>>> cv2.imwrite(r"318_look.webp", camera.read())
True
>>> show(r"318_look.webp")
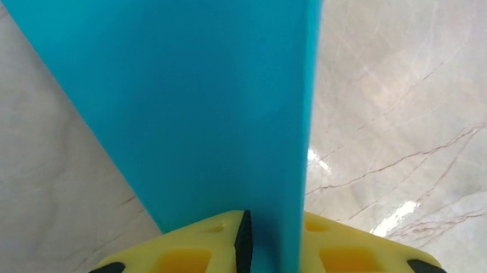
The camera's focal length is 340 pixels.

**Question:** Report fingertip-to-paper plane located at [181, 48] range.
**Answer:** 5.3 cm.

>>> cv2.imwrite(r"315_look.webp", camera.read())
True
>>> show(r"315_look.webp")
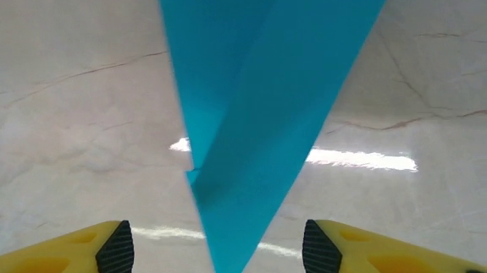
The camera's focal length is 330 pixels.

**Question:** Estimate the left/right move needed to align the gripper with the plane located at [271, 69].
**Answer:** 2.0 cm to the right.

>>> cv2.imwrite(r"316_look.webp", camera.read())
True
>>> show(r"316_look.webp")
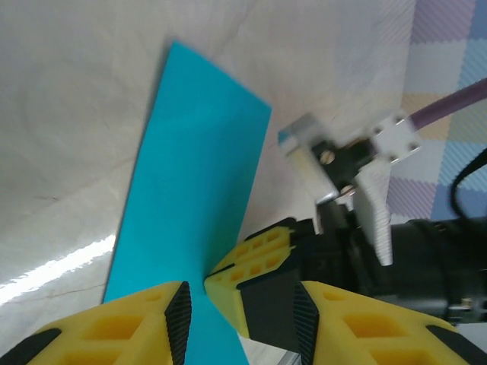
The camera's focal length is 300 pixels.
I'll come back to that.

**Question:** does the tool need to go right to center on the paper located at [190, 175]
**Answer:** No.

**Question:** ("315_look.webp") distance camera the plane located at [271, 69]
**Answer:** 12.1 cm.

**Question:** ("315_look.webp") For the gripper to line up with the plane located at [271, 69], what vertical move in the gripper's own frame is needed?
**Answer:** 3.3 cm up.

